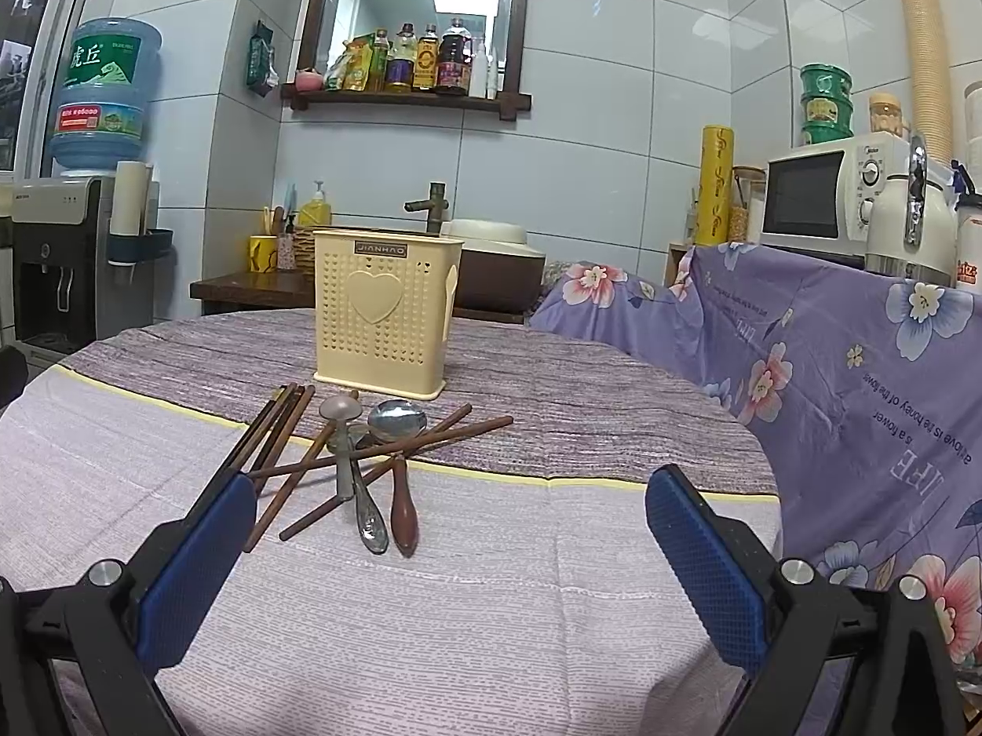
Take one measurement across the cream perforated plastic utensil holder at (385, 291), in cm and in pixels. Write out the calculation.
True size ≈ 13.7 cm
Edges: (315, 303), (450, 320)
Size in the image = √((450 - 315)² + (320 - 303)²) = 136 px
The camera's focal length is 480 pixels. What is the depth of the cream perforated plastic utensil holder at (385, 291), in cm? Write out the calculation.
Depth = focal length × true size / size in the image = 480 × 13.7 / 136 = 48.4 cm
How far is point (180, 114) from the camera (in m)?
1.021
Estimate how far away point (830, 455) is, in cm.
53.3
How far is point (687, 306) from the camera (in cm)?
106.2
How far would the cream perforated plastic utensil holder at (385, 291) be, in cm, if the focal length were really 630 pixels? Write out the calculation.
Depth = focal length × true size / size in the image = 630 × 13.7 / 136 = 63.5 cm
